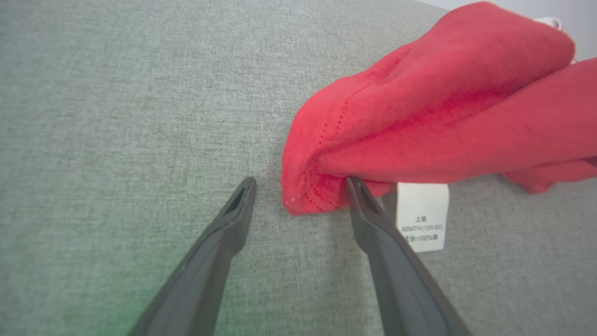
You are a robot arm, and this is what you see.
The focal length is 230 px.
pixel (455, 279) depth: 4.3 inches
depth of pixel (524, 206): 5.5 inches
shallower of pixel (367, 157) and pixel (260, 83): Pixel (367, 157)
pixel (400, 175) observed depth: 4.1 inches
